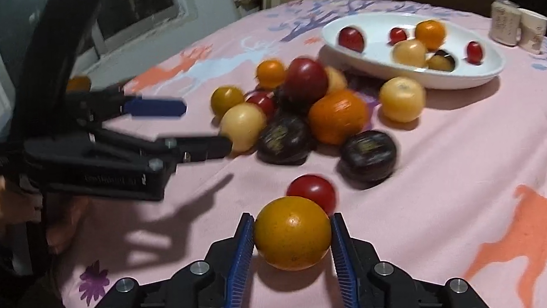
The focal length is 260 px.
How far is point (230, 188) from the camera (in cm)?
18.4
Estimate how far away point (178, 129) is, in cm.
25.7
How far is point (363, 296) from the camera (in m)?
0.07
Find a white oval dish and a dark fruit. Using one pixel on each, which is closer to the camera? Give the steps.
White oval dish: pixel (375, 60), depth: about 22.5 cm
Dark fruit: pixel (368, 156), depth: about 16.3 cm
Depths: 16.3 < 22.5
Closer: dark fruit
